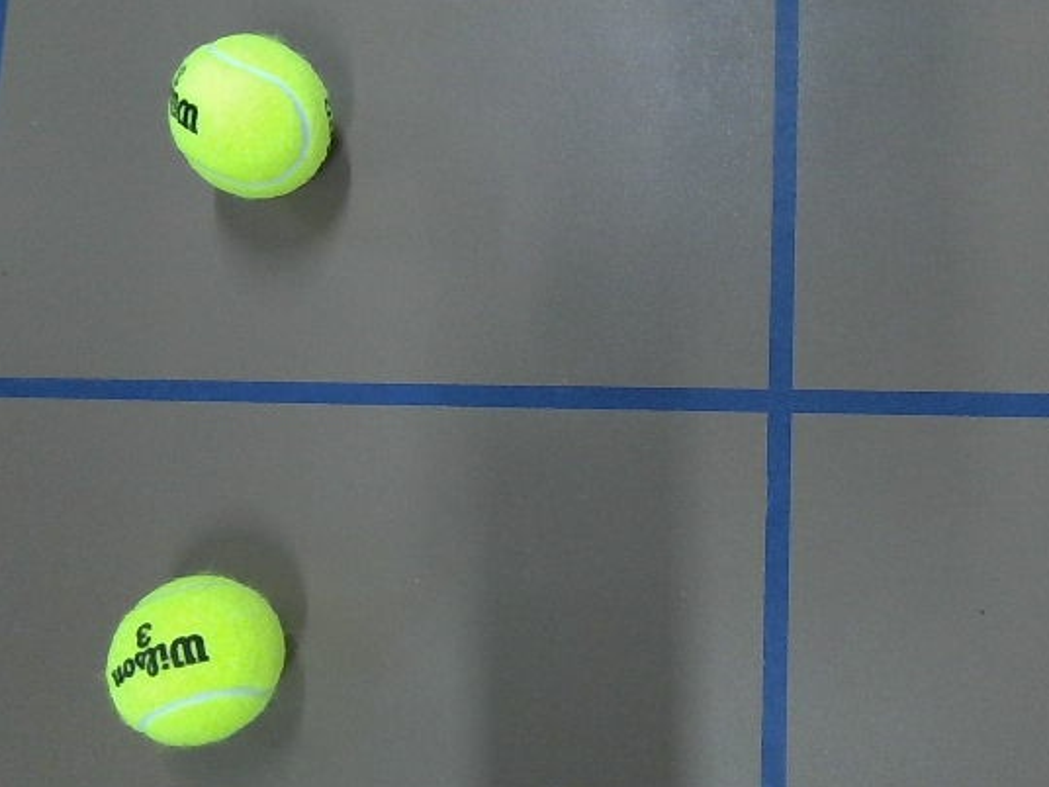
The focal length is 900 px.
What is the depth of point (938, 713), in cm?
36.7
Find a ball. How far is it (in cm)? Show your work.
Location: (194, 660)
Opposite edges: (115, 631), (273, 690)
Apparent size = sqrt((273 - 115)^2 + (690 - 631)^2) = 169 px
Actual size ≈ 6.6 cm
Distance = focal length * actual size / apparent size = 900 * 6.6 / 169 = 35.1 cm
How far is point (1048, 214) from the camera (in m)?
0.377
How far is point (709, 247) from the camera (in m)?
0.398
